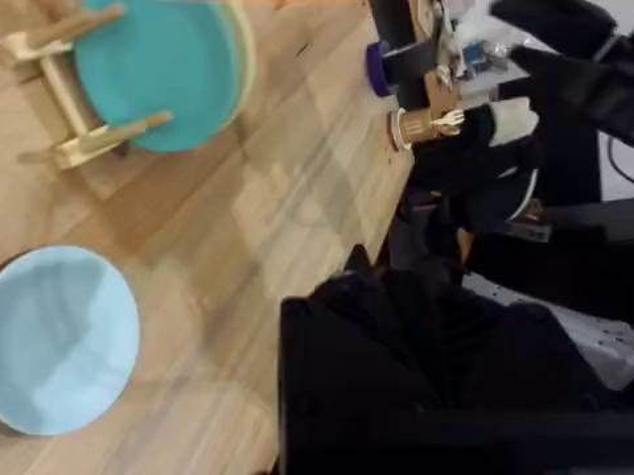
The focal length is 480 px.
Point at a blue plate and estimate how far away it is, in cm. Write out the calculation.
Pixel: (56, 323)
Opposite edges: (54, 246), (54, 434)
Size in the image = 434 - 246 = 188 px
True size ≈ 11.3 cm
Distance from the camera = focal length * true size / size in the image = 480 * 11.3 / 188 = 28.9 cm
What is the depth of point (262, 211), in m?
0.514
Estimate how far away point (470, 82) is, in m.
2.201
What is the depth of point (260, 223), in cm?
51.2
